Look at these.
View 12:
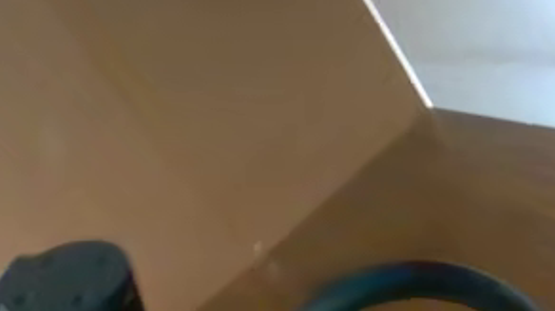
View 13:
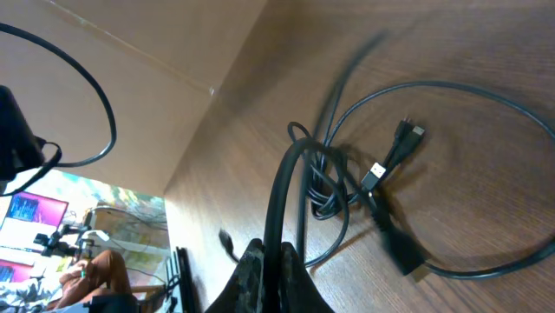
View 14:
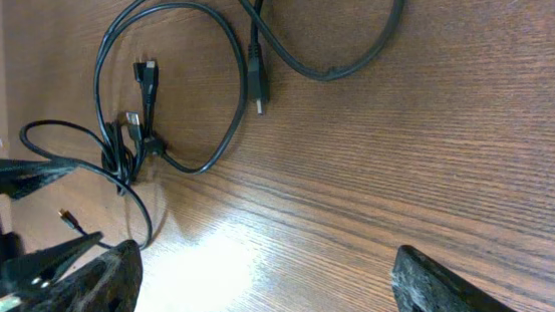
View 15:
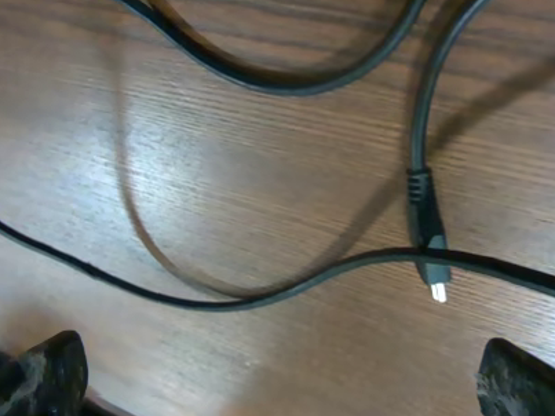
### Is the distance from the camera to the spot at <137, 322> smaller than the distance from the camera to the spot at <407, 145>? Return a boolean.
false

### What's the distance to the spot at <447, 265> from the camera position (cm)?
16.6 centimetres

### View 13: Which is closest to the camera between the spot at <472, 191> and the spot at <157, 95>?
the spot at <472, 191>

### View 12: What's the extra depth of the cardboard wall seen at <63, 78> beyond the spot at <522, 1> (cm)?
15.7 centimetres

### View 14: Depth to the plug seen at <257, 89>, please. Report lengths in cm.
23.9 centimetres

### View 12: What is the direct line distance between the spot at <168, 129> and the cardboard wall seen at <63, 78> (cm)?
17.8 centimetres

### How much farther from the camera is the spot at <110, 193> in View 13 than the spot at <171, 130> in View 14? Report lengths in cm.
224.0 centimetres

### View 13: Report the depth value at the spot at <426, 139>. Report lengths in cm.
28.9 centimetres

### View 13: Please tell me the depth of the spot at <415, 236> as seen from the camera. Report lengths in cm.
26.2 centimetres

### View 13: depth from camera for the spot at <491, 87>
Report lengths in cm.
25.7 centimetres

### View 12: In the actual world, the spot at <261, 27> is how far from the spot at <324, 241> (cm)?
37.0 centimetres

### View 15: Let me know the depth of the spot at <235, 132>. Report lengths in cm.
20.1 centimetres

